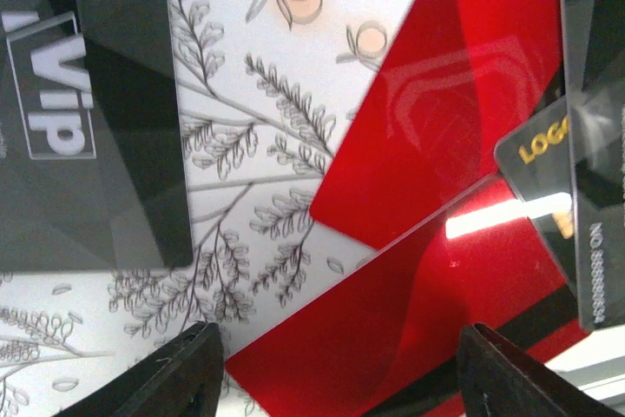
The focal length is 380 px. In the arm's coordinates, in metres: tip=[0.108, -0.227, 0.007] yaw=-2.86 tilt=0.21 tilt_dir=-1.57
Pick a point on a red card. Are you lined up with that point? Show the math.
Red card: at (470, 67)
Going straight down, the gripper lands at: (341, 336)
Gap right in the image ≈ 0.030 m
Gap up in the image ≈ 0.065 m
Image right, in the arm's axes = (cos(yaw), sin(yaw)) = (cos(-2.86), sin(-2.86)) = (-0.961, -0.278)
Image up, in the arm's axes = (-sin(yaw), cos(yaw)) = (0.278, -0.961)
Move = gap right · image right + gap up · image up = 0.030 · (-0.961, -0.278) + 0.065 · (0.278, -0.961) = (-0.011, -0.071) m
Target = tip + move = (0.108, -0.227) + (-0.011, -0.071) = (0.097, -0.298) m
Distance to move = √((-0.011)² + (-0.071)²) = 0.072 m
Lined up (within 0.02 m)? 0.072 ≥ 0.02, so no
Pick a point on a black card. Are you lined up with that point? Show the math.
Black card: at (76, 173)
Going straight down, the gripper lands at: (341, 336)
Gap right in the image ≈ -0.060 m
Gap up in the image ≈ 0.044 m
Image right, in the arm's axes = (cos(yaw), sin(yaw)) = (cos(-2.86), sin(-2.86)) = (-0.961, -0.278)
Image up, in the arm's axes = (-sin(yaw), cos(yaw)) = (0.278, -0.961)
Move = gap right · image right + gap up · image up = -0.060 · (-0.961, -0.278) + 0.044 · (0.278, -0.961) = (0.070, -0.026) m
Target = tip + move = (0.108, -0.227) + (0.070, -0.026) = (0.178, -0.253) m
Distance to move = √(0.070² + (-0.026)²) = 0.075 m
Lined up (within 0.02 m)? 0.075 ≥ 0.02, so no
